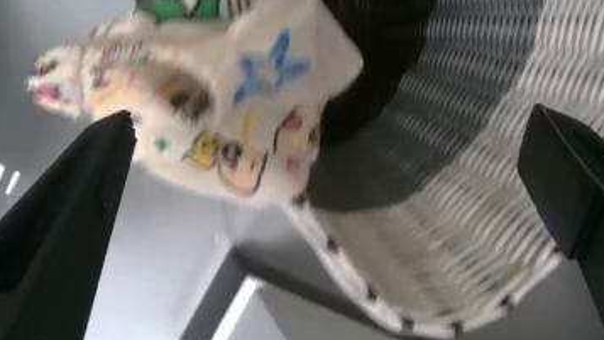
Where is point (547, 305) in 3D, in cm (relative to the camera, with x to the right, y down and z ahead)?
(42.5, 23.4, 97.9)

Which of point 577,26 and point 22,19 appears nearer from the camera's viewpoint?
point 577,26

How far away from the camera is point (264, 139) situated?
0.816 ft

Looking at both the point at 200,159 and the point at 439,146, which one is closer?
the point at 200,159

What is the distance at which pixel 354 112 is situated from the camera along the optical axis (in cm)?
62.1

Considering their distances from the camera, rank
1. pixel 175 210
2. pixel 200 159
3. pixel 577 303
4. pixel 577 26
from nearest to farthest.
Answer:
1. pixel 200 159
2. pixel 577 26
3. pixel 175 210
4. pixel 577 303

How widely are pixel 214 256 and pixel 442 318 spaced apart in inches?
18.18

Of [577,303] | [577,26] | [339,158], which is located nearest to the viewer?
[577,26]

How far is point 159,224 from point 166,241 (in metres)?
0.025

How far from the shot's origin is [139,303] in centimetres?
72.5

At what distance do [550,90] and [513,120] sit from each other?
0.035m

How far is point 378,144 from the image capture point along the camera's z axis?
1.802ft

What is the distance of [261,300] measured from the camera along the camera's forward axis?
63.2cm

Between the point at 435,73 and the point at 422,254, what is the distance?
0.225 metres

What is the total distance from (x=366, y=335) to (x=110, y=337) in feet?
1.099

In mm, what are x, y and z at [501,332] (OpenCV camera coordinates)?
(339, 276, 961)

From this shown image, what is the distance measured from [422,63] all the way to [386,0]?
0.351 ft

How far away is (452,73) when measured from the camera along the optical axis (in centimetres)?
52.4

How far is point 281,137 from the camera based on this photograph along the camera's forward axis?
0.825 feet

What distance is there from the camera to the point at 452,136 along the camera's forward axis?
1.565 feet

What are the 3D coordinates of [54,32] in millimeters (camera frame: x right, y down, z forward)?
(-289, -160, 620)

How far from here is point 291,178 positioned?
260 mm
